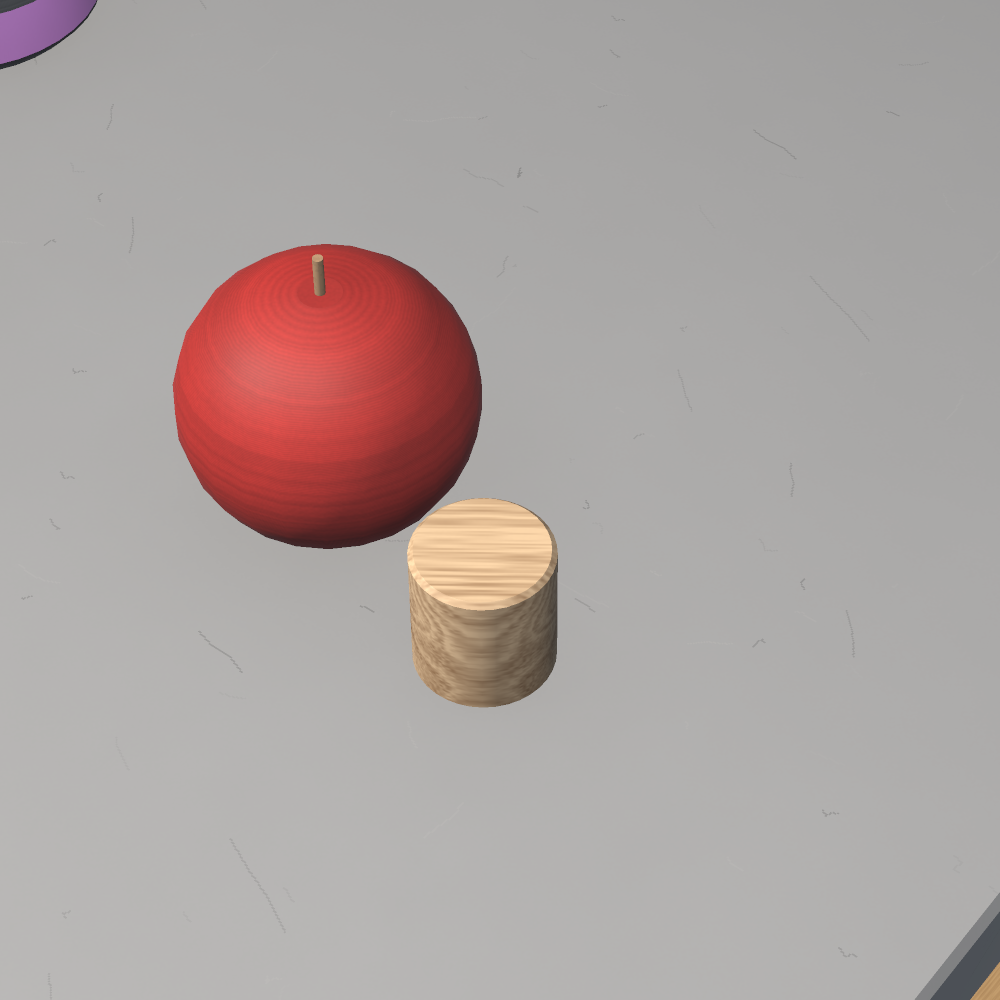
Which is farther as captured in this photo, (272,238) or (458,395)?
(272,238)

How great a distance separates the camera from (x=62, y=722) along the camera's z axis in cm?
62.7

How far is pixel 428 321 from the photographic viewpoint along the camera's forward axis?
62.9 centimetres

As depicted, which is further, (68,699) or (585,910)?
(68,699)

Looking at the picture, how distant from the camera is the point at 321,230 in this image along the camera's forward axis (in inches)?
29.00

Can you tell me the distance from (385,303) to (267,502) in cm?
5.1

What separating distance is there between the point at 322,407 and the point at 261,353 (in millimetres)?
19

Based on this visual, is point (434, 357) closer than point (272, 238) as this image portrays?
Yes

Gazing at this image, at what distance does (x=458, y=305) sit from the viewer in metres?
0.717

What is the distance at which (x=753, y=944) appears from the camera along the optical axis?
23.04 inches

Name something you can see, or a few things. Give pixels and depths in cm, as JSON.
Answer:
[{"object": "cylinder", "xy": [483, 601], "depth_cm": 60.3}]

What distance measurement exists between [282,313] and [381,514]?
50 millimetres

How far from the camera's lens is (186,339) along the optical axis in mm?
641

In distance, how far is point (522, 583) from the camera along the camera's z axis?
60.6 cm

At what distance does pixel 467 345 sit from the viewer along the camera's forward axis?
2.100 ft

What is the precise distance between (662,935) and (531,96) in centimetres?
27.5

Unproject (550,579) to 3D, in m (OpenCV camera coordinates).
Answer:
(0.011, 0.017, 0.609)

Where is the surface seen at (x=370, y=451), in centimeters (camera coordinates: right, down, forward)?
(-2.8, -1.1, 61.9)
